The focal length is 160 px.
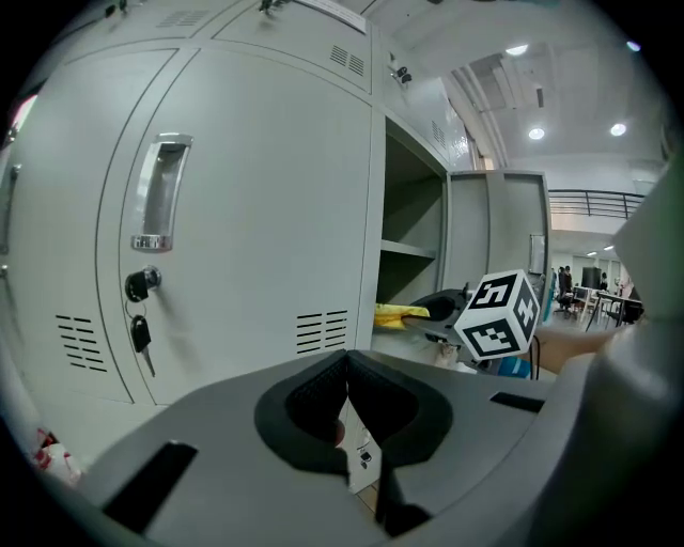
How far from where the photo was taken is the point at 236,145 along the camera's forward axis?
0.357ft

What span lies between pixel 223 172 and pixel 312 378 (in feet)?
0.563

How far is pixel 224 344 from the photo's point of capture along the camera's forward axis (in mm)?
126

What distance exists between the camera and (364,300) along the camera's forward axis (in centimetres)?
21.6

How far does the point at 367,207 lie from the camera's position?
20.0cm

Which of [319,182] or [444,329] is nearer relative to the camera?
[319,182]

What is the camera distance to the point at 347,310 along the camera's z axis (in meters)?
0.202

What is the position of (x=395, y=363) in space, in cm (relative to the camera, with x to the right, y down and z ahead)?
(3.0, 5.2, 8.4)

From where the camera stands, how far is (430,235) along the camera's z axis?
0.433 meters

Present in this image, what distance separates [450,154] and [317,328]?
539 mm

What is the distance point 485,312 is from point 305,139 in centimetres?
27.0

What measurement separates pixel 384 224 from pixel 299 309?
0.521m

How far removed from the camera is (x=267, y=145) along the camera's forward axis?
0.407ft

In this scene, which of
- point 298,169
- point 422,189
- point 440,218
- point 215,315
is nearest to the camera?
point 215,315

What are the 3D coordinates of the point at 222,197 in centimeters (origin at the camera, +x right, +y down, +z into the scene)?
(-10.4, -6.6, 11.3)

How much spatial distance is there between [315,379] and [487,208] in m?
0.459

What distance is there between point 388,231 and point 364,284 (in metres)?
0.422

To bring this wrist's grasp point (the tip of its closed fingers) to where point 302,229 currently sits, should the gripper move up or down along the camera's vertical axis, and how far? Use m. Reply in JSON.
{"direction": "up", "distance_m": 0.098}

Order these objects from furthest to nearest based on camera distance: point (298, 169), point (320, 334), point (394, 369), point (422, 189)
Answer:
point (422, 189) → point (320, 334) → point (298, 169) → point (394, 369)

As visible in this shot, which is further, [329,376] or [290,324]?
[290,324]

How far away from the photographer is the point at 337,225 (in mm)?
179

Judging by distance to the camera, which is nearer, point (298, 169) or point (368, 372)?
point (368, 372)

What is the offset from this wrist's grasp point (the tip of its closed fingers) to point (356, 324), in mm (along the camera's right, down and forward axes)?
(10, 17, 103)

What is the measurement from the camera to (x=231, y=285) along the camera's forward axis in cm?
12.7

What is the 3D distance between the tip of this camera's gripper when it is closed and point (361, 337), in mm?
120

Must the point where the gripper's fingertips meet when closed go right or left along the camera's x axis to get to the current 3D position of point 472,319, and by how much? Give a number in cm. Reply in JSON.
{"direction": "right", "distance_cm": 13.3}

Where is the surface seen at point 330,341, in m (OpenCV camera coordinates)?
(-0.016, 0.086, 0.193)
